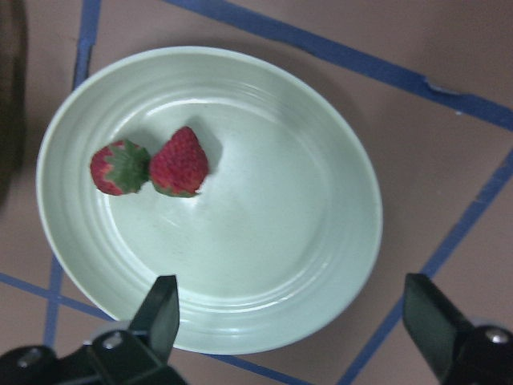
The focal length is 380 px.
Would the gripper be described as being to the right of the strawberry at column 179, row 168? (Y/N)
Y

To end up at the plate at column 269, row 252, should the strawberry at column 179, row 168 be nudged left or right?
Right

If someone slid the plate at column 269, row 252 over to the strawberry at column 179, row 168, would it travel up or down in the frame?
Up

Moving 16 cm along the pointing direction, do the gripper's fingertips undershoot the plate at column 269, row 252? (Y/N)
N

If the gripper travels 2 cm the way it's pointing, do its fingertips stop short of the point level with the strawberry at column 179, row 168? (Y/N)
Y

